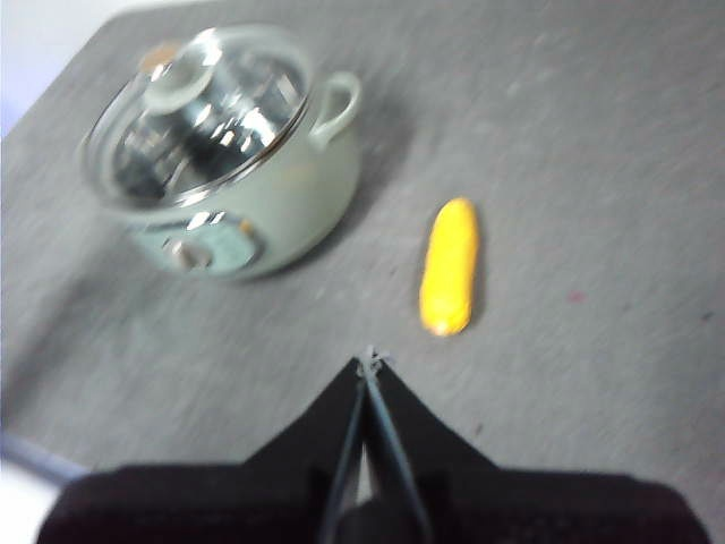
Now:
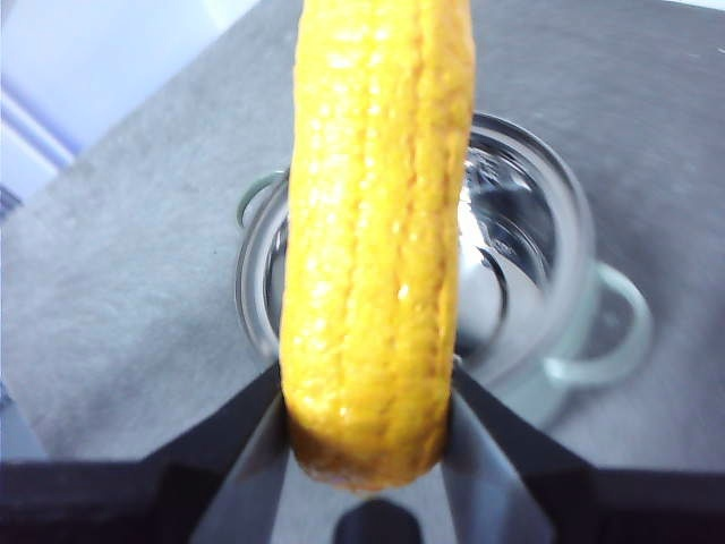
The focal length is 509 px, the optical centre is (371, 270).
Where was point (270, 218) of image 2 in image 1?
[107, 141]
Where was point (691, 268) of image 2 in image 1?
[419, 98]
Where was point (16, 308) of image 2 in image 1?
out of view
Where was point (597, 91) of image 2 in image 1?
[336, 27]
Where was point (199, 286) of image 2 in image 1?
[76, 258]
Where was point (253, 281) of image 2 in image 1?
[105, 179]
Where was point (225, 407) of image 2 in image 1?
on the gripper
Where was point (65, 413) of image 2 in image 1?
out of view
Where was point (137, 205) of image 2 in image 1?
[2, 231]
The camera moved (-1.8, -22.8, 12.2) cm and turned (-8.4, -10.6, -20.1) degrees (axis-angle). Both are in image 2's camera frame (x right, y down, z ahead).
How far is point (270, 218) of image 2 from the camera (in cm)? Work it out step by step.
Match in image 1: (107, 141)
Lens distortion: small
Without the rotation = (107, 141) rotated by (8.4, 10.6, 20.1) degrees = (275, 3)
Disparity in y = 3 - 218 = -215 px
Pixels from centre = 3 - 270 = -267 px
Depth = (focal length * move down - pixels from centre * move ahead) / disparity = (509 * (-22.8) - (-267) * 12.2) / (-215) = (-11605.2 - (-3257.4)) / (-215) = -8347.8 / (-215) = 38.8 cm
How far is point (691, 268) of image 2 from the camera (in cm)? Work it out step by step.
Match in image 1: (419, 98)
Lens distortion: small
Without the rotation = (419, 98) rotated by (8.4, 10.6, 20.1) degrees = (599, 49)
Disparity in y = 49 - 268 = -219 px
Pixels from centre = 49 - 270 = -221 px
Depth = (focal length * move down - pixels from centre * move ahead) / disparity = (509 * (-22.8) - (-221) * 12.2) / (-219) = (-11605.2 - (-2696.2)) / (-219) = -8909 / (-219) = 40.7 cm
